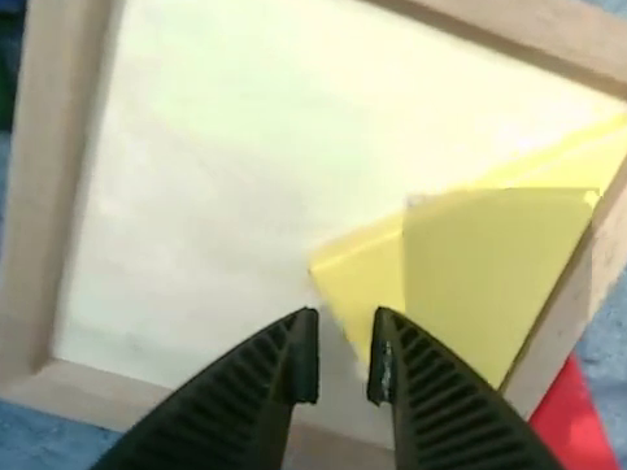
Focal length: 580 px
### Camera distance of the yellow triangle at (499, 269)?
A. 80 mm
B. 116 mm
B

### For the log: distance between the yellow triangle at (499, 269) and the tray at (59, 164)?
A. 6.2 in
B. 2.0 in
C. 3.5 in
C

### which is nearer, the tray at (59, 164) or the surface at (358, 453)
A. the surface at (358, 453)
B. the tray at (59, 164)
B

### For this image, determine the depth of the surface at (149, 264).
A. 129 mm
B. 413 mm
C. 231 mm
A

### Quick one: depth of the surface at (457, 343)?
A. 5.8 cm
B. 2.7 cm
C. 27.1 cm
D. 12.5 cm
D

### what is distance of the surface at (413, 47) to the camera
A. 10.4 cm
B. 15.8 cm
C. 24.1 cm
A

